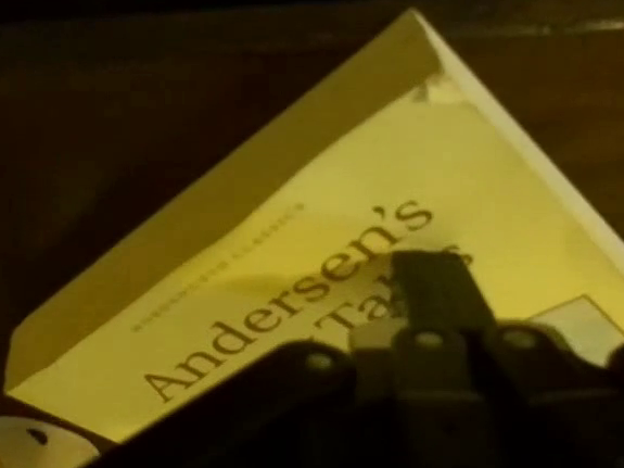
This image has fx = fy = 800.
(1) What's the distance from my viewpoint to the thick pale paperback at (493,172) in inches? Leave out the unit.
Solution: 6.1
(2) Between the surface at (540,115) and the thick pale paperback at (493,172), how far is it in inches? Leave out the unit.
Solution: 1.2
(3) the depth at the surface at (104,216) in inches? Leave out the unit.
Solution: 7.0
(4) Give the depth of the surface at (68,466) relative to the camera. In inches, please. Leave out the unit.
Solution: 8.9
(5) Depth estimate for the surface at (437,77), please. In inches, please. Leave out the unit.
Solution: 5.5
